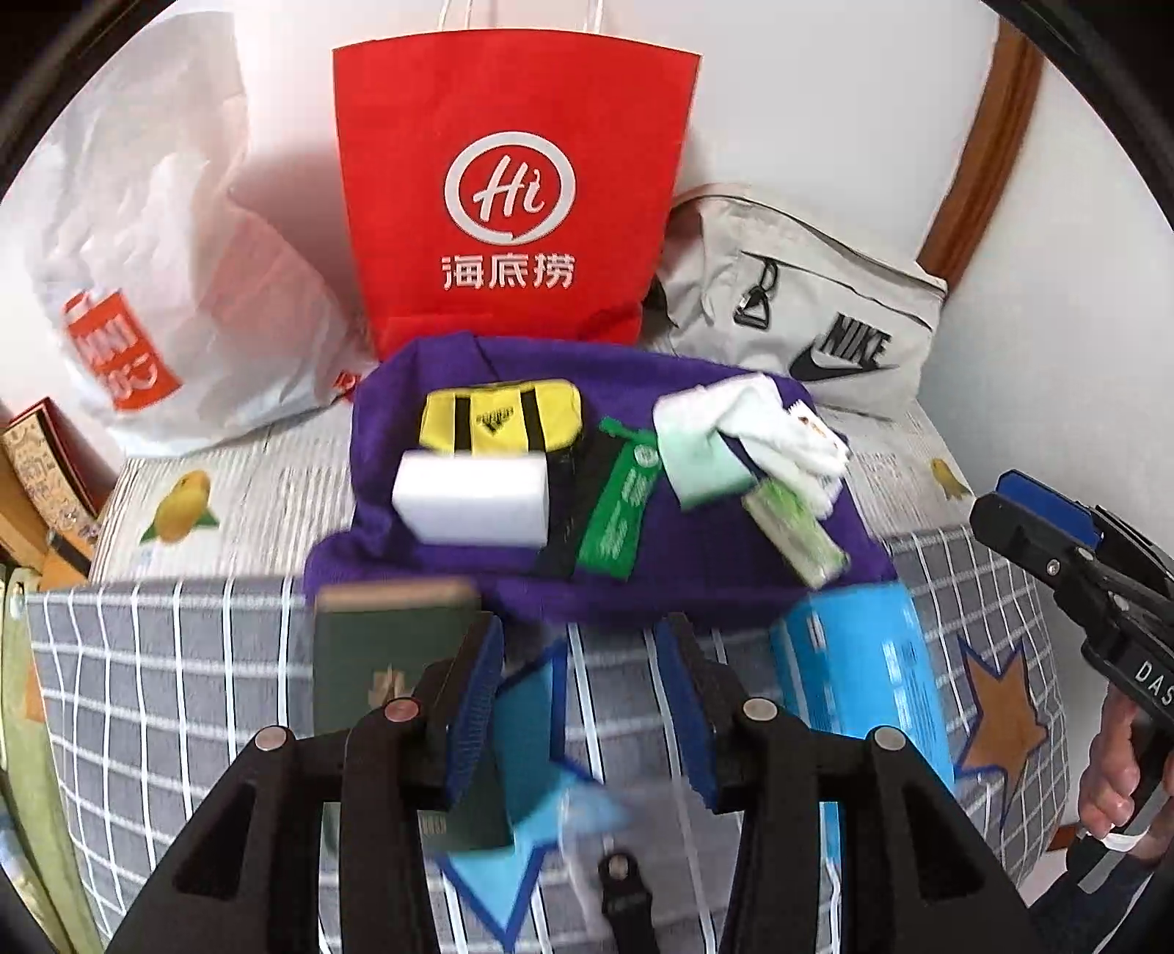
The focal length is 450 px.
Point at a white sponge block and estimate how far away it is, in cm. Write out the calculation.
Location: (450, 498)
Edges: (392, 497), (548, 501)
Size in pixels = sqrt((548 - 392)**2 + (501 - 497)**2) = 156 px
Physical size ~ 8.2 cm
Depth = focal length * physical size / size in pixels = 450 * 8.2 / 156 = 23.7 cm
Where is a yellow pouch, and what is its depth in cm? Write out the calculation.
Location: (523, 415)
Edges: (421, 425), (581, 413)
Size in pixels = sqrt((581 - 421)**2 + (425 - 413)**2) = 160 px
Physical size ~ 10.5 cm
Depth = focal length * physical size / size in pixels = 450 * 10.5 / 160 = 29.5 cm
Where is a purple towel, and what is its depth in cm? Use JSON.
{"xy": [706, 564], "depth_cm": 27.6}
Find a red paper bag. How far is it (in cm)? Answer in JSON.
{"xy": [511, 164], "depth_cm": 22.1}
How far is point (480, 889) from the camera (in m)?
0.163
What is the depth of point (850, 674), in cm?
19.5
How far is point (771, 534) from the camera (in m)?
0.261
